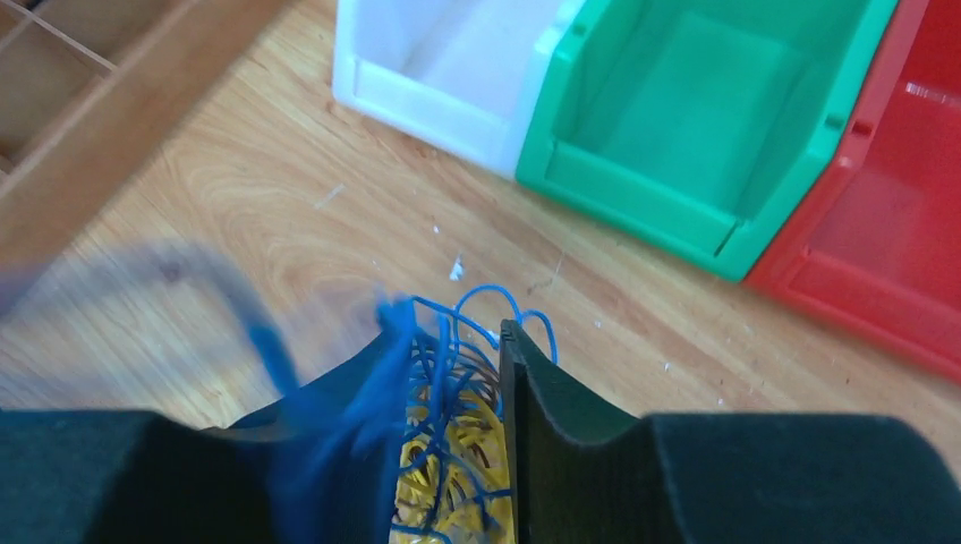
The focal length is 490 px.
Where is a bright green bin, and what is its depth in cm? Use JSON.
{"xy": [698, 93], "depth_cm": 29.1}
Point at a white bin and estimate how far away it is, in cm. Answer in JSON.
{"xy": [442, 61], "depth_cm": 31.8}
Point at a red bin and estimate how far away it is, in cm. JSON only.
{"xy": [899, 297], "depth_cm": 20.1}
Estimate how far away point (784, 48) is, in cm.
29.3
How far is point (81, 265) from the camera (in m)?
0.30
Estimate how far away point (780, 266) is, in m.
0.21
